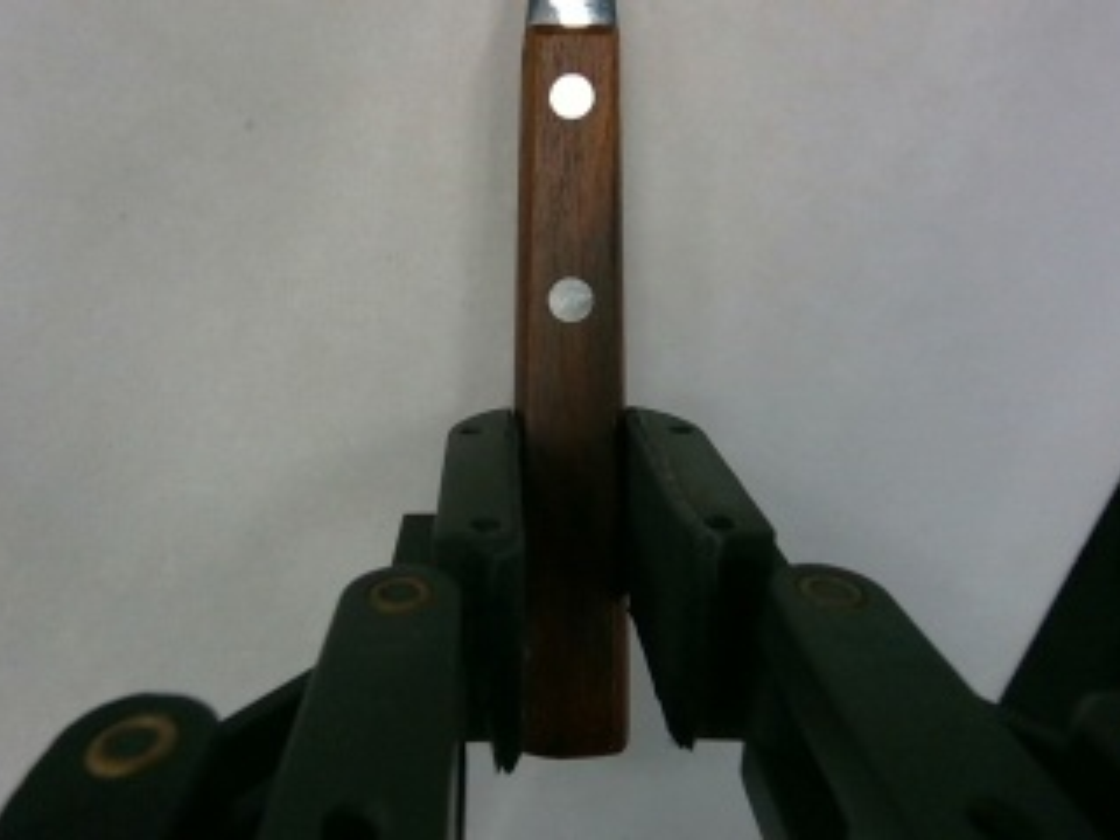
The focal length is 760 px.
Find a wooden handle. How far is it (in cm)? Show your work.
Position in the image: (572, 379)
Edges: (516, 390), (621, 389)
Apparent size = sqrt((621 - 516)**2 + (390 - 389)**2) = 105 px
Real size ~ 1.2 cm
Distance from the camera = focal length * real size / apparent size = 760 * 1.2 / 105 = 8.7 cm
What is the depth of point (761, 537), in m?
0.069
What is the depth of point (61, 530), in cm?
10.9
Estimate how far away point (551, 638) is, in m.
0.088
